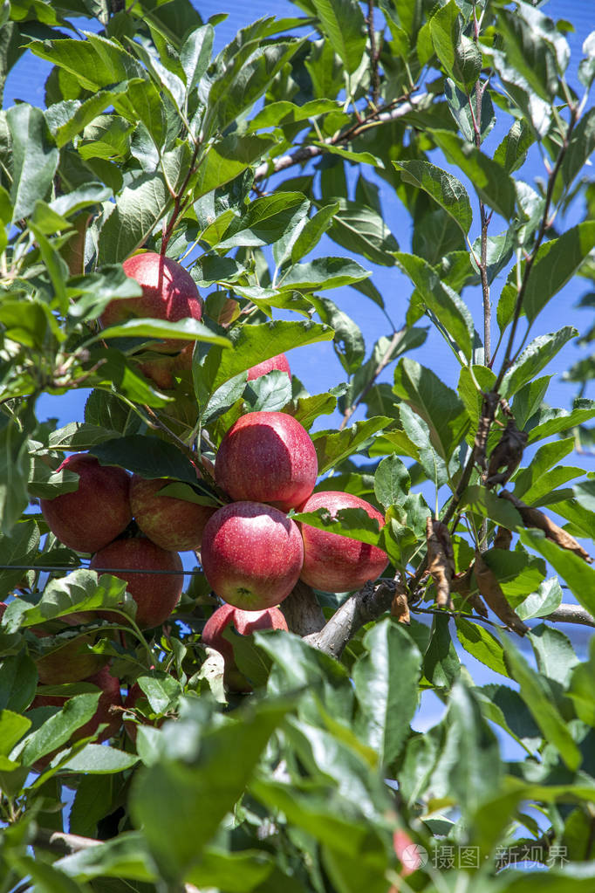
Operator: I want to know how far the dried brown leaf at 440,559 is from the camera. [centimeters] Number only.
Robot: 81.0
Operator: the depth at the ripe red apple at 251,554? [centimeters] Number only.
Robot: 85.8
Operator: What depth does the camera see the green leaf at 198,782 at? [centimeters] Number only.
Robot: 53.1
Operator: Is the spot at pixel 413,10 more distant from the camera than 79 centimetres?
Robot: Yes
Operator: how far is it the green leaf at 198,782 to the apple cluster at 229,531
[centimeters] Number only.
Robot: 35.3
